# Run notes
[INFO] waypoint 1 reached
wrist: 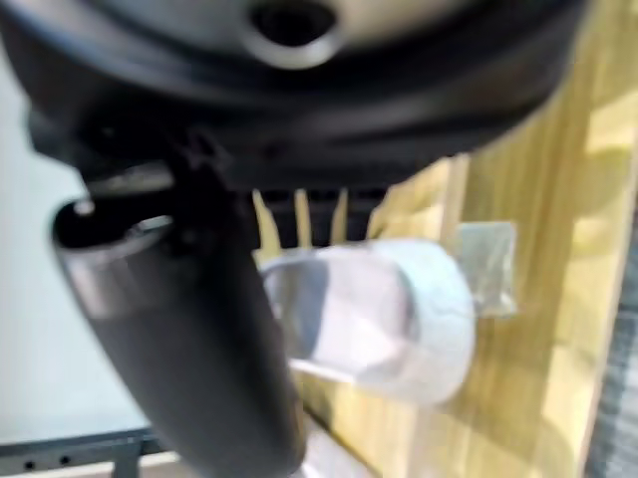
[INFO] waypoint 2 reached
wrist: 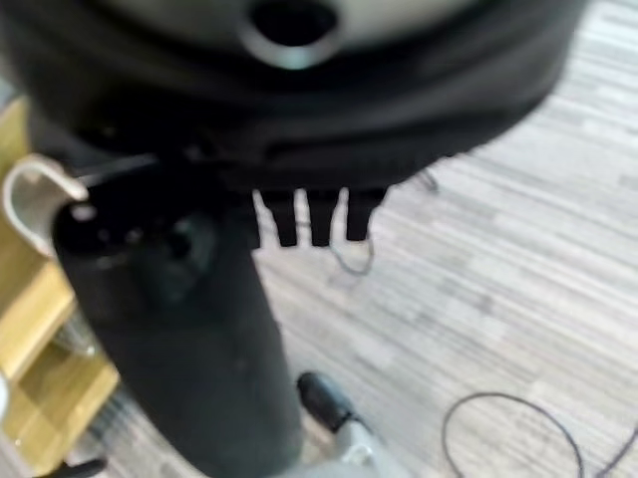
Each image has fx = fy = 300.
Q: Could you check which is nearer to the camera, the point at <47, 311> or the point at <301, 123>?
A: the point at <301, 123>
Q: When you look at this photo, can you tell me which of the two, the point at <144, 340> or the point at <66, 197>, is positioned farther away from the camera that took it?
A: the point at <66, 197>
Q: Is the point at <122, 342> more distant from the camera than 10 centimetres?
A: nope
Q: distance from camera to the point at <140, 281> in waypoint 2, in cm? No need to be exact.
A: 7 centimetres
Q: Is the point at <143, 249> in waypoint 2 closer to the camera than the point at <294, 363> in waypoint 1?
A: yep
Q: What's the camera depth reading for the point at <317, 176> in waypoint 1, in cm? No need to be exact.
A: 7 centimetres
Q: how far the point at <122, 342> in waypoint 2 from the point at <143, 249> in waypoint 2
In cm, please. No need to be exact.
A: 3 centimetres
